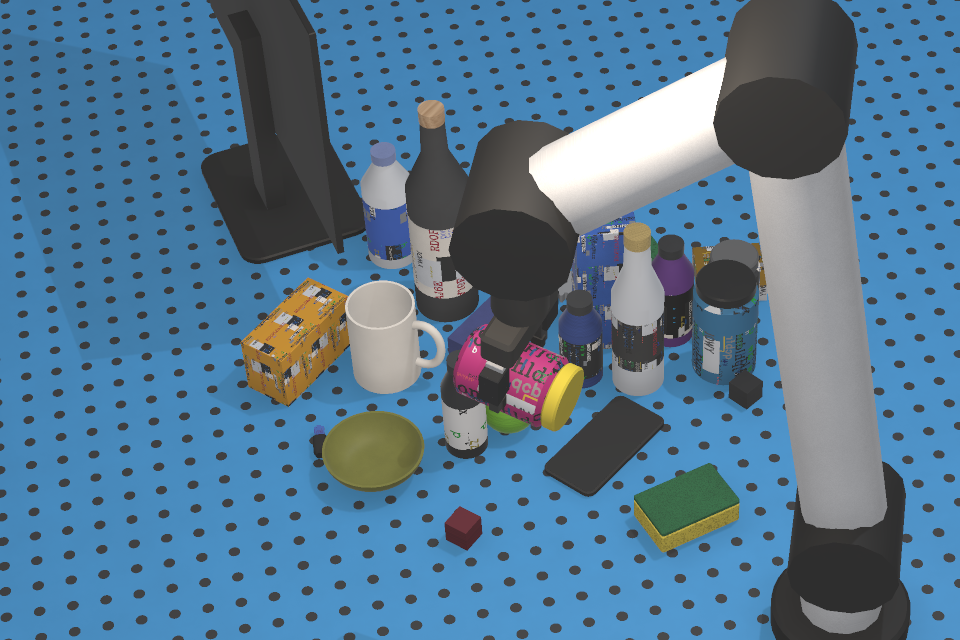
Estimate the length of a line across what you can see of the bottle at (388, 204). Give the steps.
True span ≈ 5.3 cm
Edge pixels: (363, 206), (405, 204)
Span in the image = √((405 − 363)² + (206 − 204)²) = 42 px
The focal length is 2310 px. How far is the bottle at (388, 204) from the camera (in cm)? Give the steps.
Distance from the camera = focal length × true span ÷ span in the image = 2310 × 5.3 ÷ 42 = 291.5 cm
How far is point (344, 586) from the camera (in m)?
2.488
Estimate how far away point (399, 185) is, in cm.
275.6
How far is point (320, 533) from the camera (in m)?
2.543
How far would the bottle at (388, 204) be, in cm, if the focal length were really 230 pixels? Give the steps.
Distance from the camera = focal length × true span ÷ span in the image = 230 × 5.3 ÷ 42 = 29.0 cm
